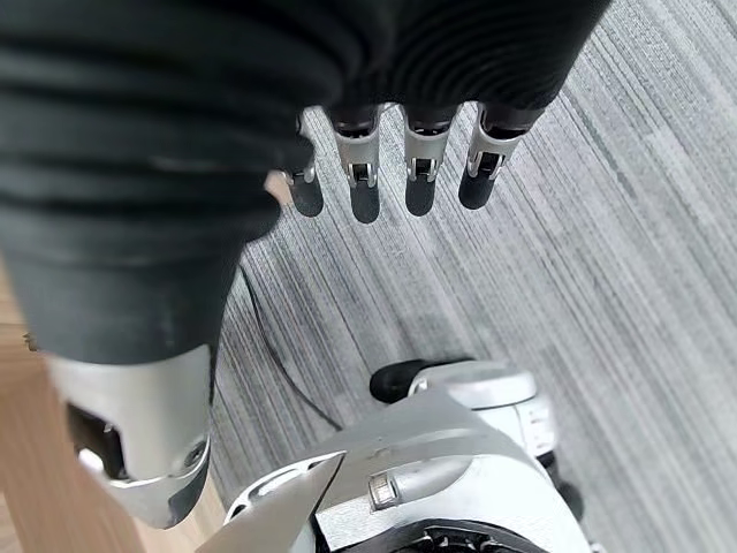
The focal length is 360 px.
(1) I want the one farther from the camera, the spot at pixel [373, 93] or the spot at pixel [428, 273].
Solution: spot at pixel [428, 273]
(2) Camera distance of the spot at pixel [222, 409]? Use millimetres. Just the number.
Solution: 652
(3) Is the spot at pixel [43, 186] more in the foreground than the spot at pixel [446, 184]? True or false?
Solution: true
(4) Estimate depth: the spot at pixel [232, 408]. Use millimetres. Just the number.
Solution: 650
